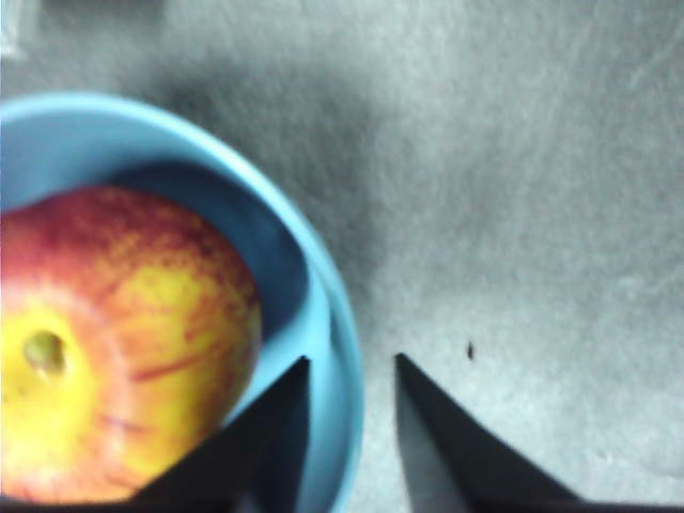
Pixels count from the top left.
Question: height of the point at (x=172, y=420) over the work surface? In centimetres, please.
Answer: 6.1 cm

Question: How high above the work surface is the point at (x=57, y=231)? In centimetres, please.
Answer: 6.0 cm

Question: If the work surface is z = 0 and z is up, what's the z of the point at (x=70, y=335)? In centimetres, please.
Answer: 6.5 cm

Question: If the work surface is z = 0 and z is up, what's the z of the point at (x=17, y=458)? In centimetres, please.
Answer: 6.5 cm

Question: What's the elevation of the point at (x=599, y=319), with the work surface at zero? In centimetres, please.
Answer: 0.0 cm

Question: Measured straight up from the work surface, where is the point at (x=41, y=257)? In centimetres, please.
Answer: 6.3 cm

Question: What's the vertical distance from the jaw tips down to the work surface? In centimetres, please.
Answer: 3.0 cm

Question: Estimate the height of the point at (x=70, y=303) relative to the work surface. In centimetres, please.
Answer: 6.5 cm

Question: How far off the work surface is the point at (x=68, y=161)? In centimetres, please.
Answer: 4.0 cm

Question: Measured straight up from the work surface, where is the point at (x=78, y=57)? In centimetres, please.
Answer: 0.0 cm

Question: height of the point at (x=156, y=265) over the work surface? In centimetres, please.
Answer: 5.6 cm

